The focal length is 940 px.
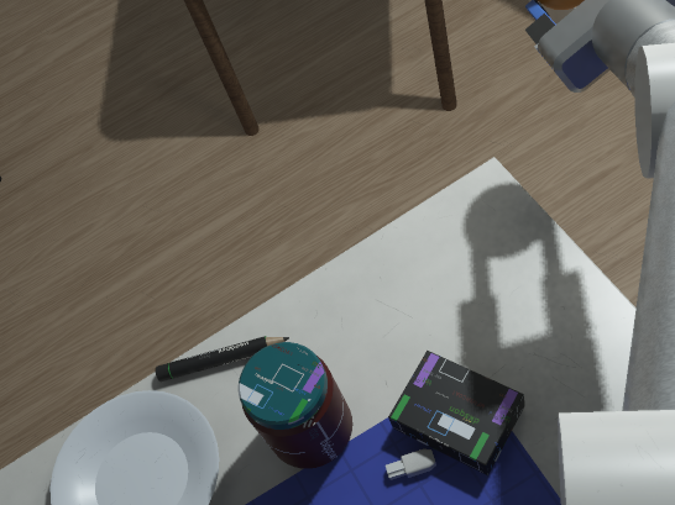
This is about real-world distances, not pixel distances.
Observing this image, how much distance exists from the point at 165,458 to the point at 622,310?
43.0cm

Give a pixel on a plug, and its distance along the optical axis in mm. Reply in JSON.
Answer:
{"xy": [412, 464], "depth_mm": 780}

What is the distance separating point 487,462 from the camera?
752mm

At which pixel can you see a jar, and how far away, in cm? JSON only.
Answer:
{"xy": [296, 405], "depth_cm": 72.4}

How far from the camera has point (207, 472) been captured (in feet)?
2.67

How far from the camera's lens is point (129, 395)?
0.86 metres

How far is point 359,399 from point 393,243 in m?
0.16

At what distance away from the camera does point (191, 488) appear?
81.7 centimetres

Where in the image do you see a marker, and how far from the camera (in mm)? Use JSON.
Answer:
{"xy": [214, 358], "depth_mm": 870}

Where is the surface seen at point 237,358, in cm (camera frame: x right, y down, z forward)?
(-9.2, 9.9, 87.1)

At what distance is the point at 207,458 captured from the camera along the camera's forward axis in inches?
32.24

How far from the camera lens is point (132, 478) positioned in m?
0.84

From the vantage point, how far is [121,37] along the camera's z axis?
2.02 metres

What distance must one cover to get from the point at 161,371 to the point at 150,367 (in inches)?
29.11

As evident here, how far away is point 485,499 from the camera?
0.77 metres

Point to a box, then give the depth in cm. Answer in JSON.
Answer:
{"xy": [458, 411], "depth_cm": 77.8}

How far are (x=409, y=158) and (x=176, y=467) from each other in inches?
38.70

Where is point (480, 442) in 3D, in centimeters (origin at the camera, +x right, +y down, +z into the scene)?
(11.7, 15.6, 76.0)
